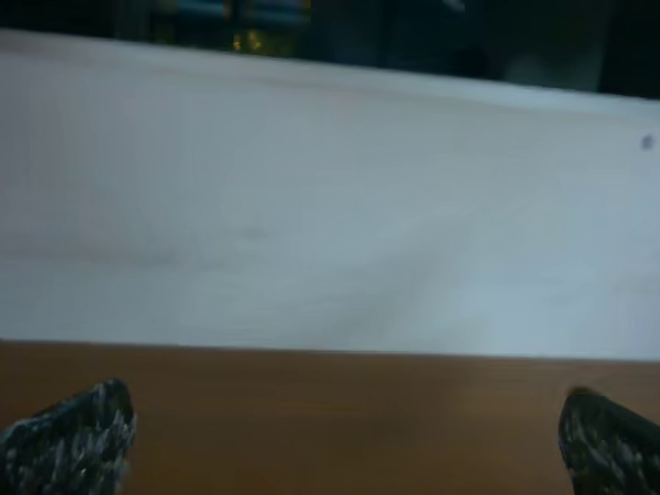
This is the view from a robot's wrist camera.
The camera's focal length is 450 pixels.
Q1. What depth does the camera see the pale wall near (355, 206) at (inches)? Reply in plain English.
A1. Measured from the camera, the pale wall near (355, 206) is 23.2 in away.

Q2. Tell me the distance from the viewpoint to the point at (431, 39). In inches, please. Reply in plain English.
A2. The camera is separated from the point at (431, 39) by 23.0 in.

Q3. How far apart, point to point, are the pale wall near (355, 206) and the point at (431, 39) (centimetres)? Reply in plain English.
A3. The segment joining the pale wall near (355, 206) and the point at (431, 39) has a length of 24.5 cm.

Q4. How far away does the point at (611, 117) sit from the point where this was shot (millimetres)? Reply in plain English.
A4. The camera sees the point at (611, 117) at a depth of 577 mm.

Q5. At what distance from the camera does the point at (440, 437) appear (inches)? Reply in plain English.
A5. The range from the camera to the point at (440, 437) is 18.6 in.

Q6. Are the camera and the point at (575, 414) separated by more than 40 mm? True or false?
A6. true

